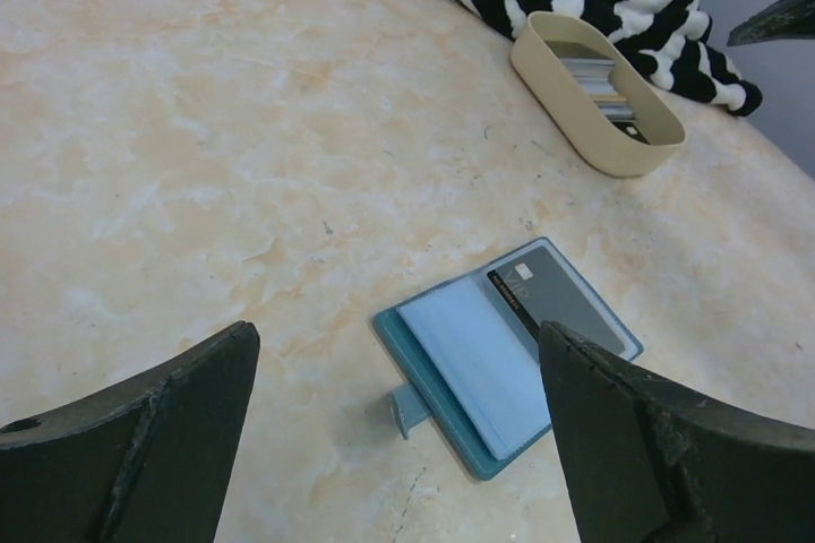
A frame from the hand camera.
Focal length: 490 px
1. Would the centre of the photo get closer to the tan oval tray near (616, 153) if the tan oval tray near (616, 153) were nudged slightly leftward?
yes
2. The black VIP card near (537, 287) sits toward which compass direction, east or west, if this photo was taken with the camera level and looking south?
west
